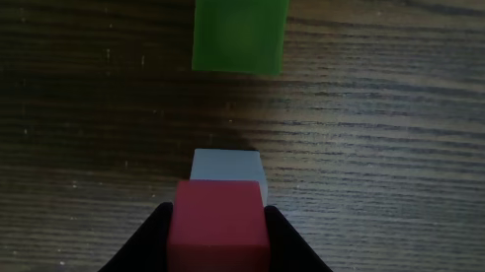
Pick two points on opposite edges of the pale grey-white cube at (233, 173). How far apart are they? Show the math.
Actual span ≈ 2.7 cm
Edge pixels: (191, 166), (265, 179)
Span in pixels = sqrt((265 - 191)^2 + (179 - 166)^2) = 75 px
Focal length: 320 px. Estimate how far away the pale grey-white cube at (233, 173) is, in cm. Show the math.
Depth = focal length * actual span / span in pixels = 320 * 2.7 / 75 = 11.5 cm
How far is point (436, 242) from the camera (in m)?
0.14
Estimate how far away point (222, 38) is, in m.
0.09
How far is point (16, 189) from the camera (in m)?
0.14
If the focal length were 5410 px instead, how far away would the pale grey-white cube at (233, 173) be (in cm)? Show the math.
Depth = focal length * actual span / span in pixels = 5410 * 2.7 / 75 = 194.8 cm
